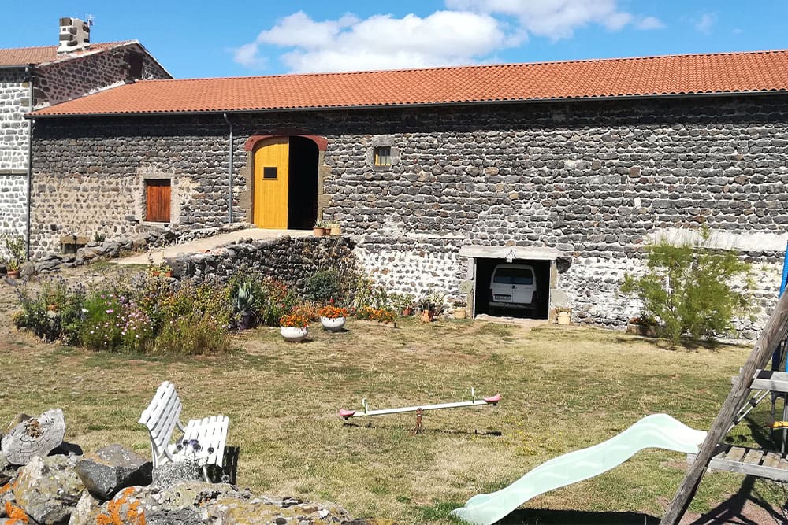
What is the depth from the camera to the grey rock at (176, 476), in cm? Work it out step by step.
Edge pixels: (152, 478), (201, 468)
True span across the line of sight ~ 34.7 cm
Span in the image = sqrt((201 - 152)**2 + (478 - 468)**2) = 50 px
Focal length ~ 690 px
Depth = focal length * true span / span in the image = 690 * 34.7 / 50 = 478.9 cm
